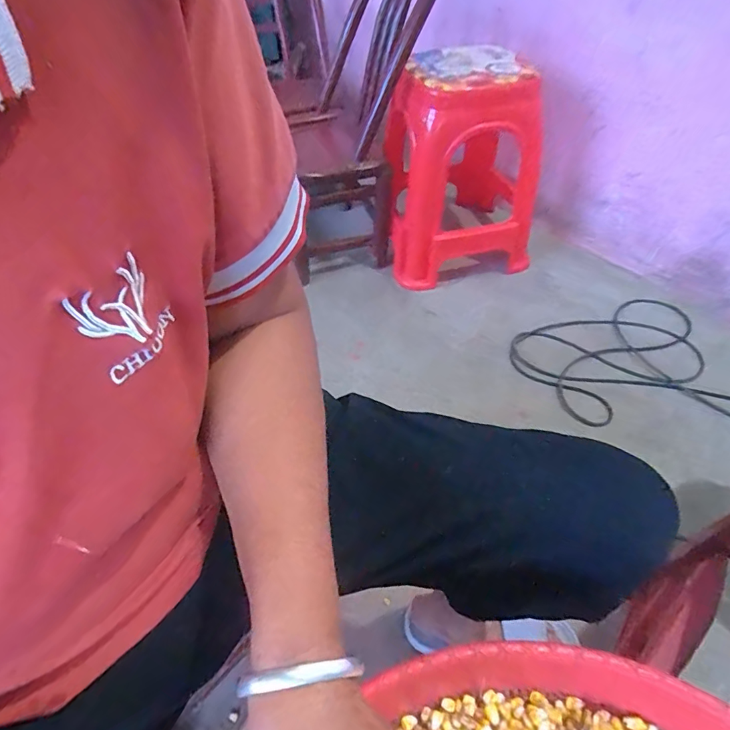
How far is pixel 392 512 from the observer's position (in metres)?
0.376

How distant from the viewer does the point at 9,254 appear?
136 millimetres

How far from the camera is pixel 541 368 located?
3.340 ft

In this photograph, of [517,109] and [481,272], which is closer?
[517,109]

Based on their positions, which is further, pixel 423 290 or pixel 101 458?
pixel 423 290

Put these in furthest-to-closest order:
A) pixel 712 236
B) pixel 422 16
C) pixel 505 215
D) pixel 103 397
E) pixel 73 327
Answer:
pixel 505 215
pixel 712 236
pixel 422 16
pixel 103 397
pixel 73 327

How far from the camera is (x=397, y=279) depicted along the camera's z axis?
123.9cm

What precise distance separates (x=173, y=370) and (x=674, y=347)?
1.192 metres

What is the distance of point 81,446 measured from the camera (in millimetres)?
182

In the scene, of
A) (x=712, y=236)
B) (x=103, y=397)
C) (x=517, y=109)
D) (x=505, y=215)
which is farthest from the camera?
(x=505, y=215)

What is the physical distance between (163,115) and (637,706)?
42.6cm

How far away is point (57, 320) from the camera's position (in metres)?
0.154

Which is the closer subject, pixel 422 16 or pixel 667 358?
pixel 422 16

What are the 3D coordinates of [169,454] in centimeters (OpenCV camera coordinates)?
(-10.3, 4.7, 23.3)

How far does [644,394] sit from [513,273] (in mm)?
468

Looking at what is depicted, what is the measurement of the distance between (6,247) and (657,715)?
0.432 metres

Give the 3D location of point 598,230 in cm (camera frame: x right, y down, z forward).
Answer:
(67.9, -39.1, 128.8)

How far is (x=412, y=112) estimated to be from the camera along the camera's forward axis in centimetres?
97.9

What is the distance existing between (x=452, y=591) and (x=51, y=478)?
0.309m

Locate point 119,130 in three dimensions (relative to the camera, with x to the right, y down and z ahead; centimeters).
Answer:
(-8.2, -7.9, 14.9)

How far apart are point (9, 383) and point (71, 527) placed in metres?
0.079

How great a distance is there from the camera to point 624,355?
1.045m

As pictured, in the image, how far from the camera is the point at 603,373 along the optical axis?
1.004m
